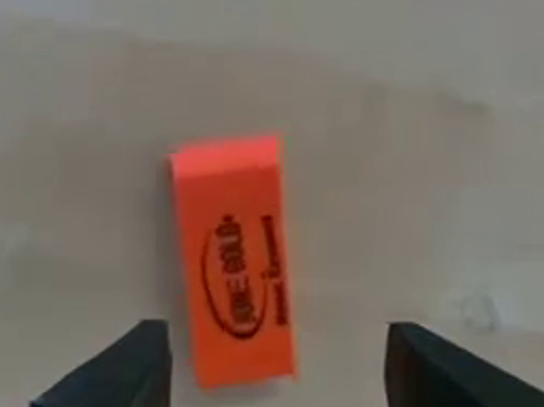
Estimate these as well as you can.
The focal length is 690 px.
**Question:** Let me check the distance from pixel column 308, row 84 to pixel column 508, row 201.
Options: 10.2 cm | 7.1 cm | 5.0 cm | 14.7 cm
**Answer:** 5.0 cm

**Question:** how far is it pixel column 71, row 77 to the small orange-red eraser @ column 233, row 263
Options: 2.4 cm | 4.8 cm
**Answer:** 4.8 cm

**Question:** What is the distance between the camera and the small orange-red eraser @ column 233, row 263?
Options: 13.6 cm | 28.1 cm | 6.6 cm | 57.9 cm
**Answer:** 13.6 cm

**Question:** How far does the camera sit from pixel column 308, row 84?
Options: 66.4 cm | 13.9 cm | 145.2 cm | 30.4 cm
**Answer:** 13.9 cm

**Question:** Depth estimate for pixel column 308, row 233, please.
Options: 62.7 cm | 30.1 cm | 14.4 cm
**Answer:** 14.4 cm

**Question:** Along the viewing direction, how far away is pixel column 50, row 201?
Options: 42.3 cm | 13.5 cm | 74.7 cm | 23.9 cm
**Answer:** 13.5 cm

**Question:** camera to pixel column 73, row 267 distance pls
Options: 8.3 cm | 13.8 cm | 23.2 cm
**Answer:** 13.8 cm

